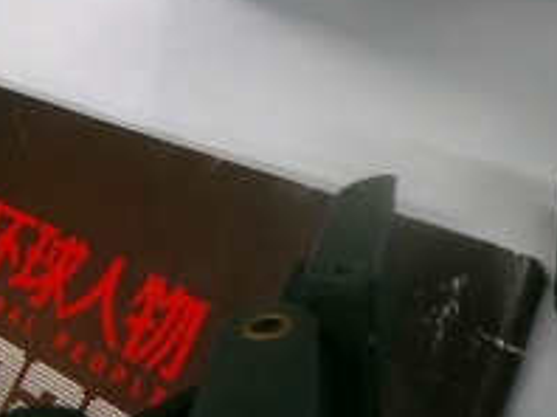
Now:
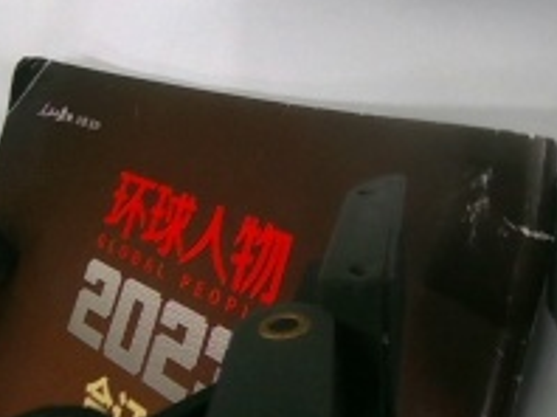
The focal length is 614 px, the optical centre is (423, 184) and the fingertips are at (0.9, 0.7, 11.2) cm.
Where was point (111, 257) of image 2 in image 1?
out of view
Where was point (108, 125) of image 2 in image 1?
out of view
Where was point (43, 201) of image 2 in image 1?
out of view
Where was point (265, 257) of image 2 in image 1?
[170, 325]
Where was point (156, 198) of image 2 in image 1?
[35, 238]
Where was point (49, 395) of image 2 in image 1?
out of view
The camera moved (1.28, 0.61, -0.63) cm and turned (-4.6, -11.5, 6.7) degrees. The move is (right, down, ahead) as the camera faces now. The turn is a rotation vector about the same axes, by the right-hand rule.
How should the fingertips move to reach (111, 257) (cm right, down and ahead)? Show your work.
Same point in image 1: out of view, so can't triangulate
Estimated depth: about 17.5 cm
Right of the camera = (x - centre x) * depth / focal length = (111 - 423) * 17.5 / 614 = -8.9 cm
Down from the camera = (y - centre y) * depth / focal length = (257 - 184) * 17.5 / 614 = 2.1 cm
Offset = (right, down, depth) - fingertips = (-8.9, 2.1, 17.5) - (0.9, 0.7, 11.2) = (-9.8, 1.4, 6.3) cm
If I closed now, would that point be between the fingertips? no
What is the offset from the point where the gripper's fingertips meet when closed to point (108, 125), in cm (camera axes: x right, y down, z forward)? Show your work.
Same point in image 1: out of view, so can't triangulate
Estimated depth: about 19.0 cm
Right of the camera = (x - centre x) * depth / focal length = (108 - 423) * 19.0 / 614 = -9.7 cm
Down from the camera = (y - centre y) * depth / focal length = (125 - 184) * 19.0 / 614 = -1.8 cm
Offset = (right, down, depth) - fingertips = (-9.7, -1.8, 19.0) - (0.9, 0.7, 11.2) = (-10.6, -2.5, 7.8) cm
If I closed now, would that point be between the fingertips? no
